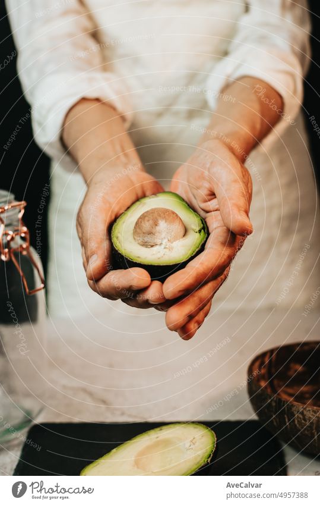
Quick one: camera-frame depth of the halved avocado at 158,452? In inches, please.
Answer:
20.4 inches.
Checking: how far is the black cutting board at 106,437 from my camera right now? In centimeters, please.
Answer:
56.6 centimeters.
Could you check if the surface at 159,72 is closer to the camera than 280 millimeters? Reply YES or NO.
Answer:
NO.
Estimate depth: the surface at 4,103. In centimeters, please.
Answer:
59.3 centimeters.
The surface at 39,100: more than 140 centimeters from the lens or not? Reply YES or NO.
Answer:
NO.
